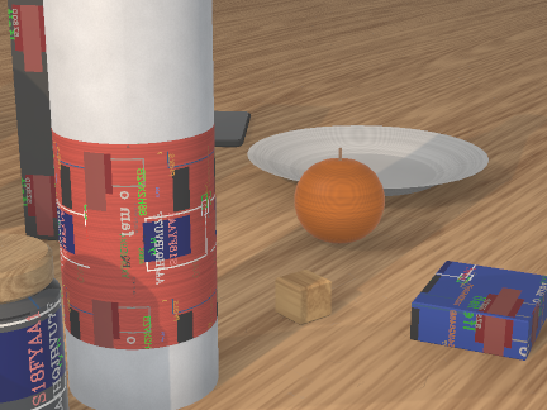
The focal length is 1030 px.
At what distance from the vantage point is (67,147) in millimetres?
539

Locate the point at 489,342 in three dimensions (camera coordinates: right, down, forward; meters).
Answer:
(0.135, 0.086, 0.642)

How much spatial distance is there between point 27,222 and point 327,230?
0.802 feet

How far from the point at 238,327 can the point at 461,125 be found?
0.62 m

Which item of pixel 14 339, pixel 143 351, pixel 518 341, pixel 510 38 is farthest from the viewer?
pixel 510 38

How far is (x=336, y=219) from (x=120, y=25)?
13.16 inches

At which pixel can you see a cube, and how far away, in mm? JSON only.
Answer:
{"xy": [303, 296], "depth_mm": 679}

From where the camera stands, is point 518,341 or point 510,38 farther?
point 510,38

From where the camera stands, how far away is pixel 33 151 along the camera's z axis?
0.82 metres

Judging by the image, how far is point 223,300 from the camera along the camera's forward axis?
726 millimetres

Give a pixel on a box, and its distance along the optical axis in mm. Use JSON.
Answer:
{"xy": [481, 309], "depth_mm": 645}

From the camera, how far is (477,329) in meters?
0.64

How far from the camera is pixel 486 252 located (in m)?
0.82

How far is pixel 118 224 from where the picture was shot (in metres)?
0.54

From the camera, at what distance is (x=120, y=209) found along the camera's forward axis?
0.54 metres

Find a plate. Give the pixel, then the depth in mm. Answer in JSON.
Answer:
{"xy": [375, 149], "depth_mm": 1092}

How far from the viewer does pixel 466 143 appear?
3.469ft

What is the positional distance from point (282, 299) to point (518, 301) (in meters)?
0.15

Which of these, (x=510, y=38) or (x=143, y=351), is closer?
(x=143, y=351)

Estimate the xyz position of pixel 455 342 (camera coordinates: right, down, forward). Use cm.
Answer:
(11.5, 8.7, 65.2)
